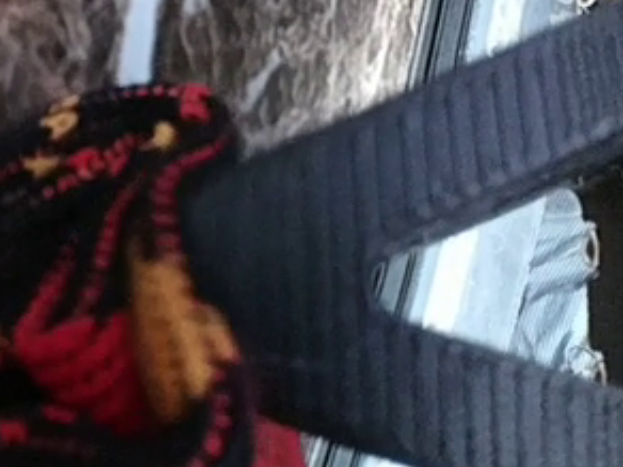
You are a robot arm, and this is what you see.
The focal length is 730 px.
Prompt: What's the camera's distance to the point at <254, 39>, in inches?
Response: Its depth is about 3.6 in.

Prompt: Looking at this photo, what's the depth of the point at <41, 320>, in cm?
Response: Around 4.7 cm.

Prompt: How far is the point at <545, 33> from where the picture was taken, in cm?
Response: I'd say 5.2 cm.

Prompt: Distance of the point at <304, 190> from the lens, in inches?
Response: I'd estimate 2.1 in.

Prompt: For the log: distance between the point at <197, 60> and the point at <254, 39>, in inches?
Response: My estimate is 0.5 in.

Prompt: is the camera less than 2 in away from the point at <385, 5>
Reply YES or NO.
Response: NO

